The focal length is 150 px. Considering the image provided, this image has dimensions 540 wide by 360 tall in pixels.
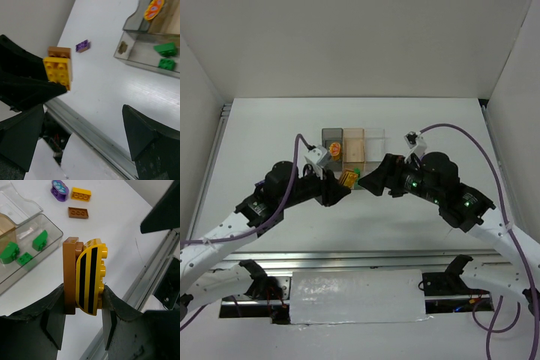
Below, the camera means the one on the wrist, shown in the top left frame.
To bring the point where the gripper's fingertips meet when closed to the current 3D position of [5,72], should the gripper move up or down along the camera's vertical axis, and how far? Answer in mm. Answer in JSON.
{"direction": "up", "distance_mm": 42}

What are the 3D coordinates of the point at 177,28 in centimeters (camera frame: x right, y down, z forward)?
(22.7, -16.0, 37.7)

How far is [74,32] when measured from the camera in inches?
26.84

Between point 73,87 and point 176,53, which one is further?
point 73,87

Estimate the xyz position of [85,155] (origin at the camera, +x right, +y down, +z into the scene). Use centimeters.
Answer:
(-1.5, 21.4, 48.2)

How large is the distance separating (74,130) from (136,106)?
0.259 metres

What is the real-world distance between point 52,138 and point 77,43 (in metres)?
0.417

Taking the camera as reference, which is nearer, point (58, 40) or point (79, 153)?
point (79, 153)

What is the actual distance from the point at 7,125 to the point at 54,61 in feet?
0.386

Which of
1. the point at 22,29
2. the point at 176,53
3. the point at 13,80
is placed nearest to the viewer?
the point at 13,80

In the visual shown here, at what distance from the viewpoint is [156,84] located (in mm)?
385

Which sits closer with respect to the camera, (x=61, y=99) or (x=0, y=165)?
(x=0, y=165)

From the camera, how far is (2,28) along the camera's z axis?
0.626 metres

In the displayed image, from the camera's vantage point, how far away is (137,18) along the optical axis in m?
0.437

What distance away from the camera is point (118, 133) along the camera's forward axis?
0.428 meters

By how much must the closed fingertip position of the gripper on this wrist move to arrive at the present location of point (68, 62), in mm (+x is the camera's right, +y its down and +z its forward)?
(-21, -54, 48)

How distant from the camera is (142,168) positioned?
0.094 m

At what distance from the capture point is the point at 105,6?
22.63 inches

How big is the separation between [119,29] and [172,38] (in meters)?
0.213

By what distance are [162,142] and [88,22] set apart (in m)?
0.643

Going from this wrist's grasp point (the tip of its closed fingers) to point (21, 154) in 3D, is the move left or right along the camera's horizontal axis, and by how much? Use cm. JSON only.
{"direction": "left", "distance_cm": 4.0}

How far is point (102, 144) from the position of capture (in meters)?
0.459

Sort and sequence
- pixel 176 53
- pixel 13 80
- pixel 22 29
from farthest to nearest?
1. pixel 22 29
2. pixel 176 53
3. pixel 13 80

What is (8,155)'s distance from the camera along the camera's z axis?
85 millimetres

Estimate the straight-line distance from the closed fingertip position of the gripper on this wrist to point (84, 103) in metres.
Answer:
0.397

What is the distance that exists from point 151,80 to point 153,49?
0.297 ft

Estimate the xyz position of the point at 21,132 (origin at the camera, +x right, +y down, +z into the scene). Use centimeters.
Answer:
(-4.7, 3.0, 10.1)
